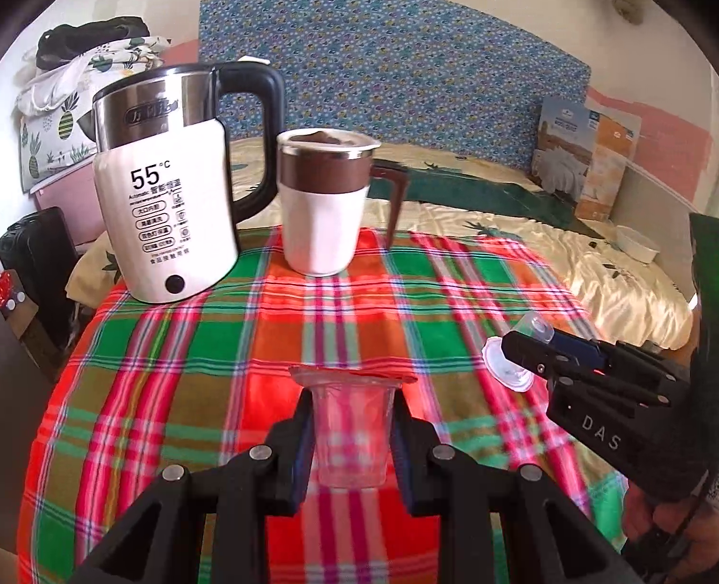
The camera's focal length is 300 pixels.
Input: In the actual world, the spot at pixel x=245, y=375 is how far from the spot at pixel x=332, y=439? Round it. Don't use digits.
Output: Twelve centimetres
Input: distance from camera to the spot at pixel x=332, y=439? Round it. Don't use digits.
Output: Ten centimetres
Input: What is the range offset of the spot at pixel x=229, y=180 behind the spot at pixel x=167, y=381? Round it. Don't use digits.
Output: Nine centimetres
